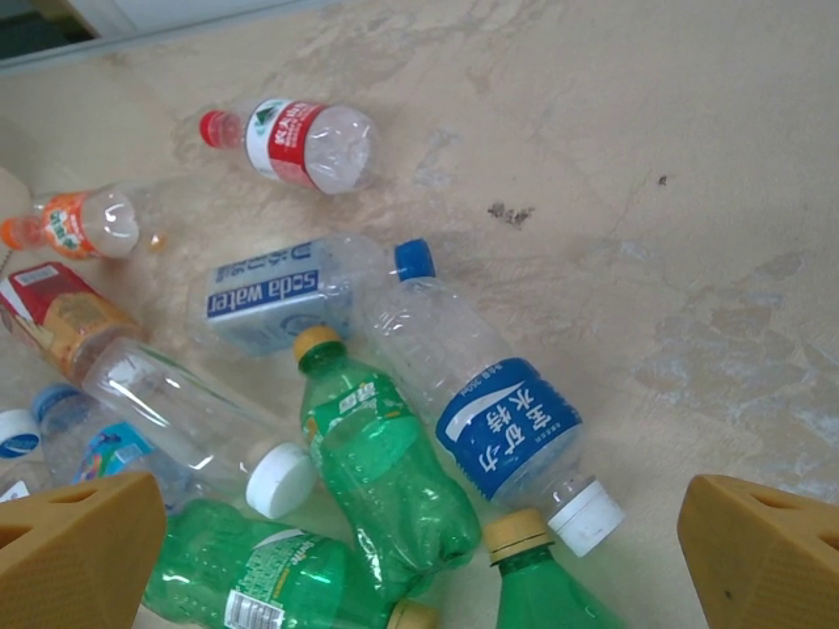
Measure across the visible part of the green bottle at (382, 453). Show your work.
Actual size ≈ 5.7 cm
Edges: (324, 478), (427, 435)
Size in the image = √((427 − 324)² + (478 − 435)²) = 112 px
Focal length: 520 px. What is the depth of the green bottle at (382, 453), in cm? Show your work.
Depth = focal length × actual size ÷ size in the image = 520 × 5.7 ÷ 112 = 26.5 cm
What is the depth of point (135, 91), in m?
0.563
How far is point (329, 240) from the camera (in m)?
0.329
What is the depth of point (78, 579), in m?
0.073
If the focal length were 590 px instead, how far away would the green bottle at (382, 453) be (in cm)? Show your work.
Depth = focal length × actual size ÷ size in the image = 590 × 5.7 ÷ 112 = 30.0 cm
